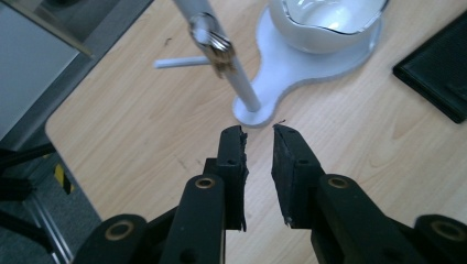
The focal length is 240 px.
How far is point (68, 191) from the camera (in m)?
1.15
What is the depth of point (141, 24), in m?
0.45
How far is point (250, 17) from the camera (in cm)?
38.5
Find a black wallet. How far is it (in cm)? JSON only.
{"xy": [432, 69], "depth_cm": 27.2}
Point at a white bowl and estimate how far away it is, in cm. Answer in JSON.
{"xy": [310, 33], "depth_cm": 25.7}
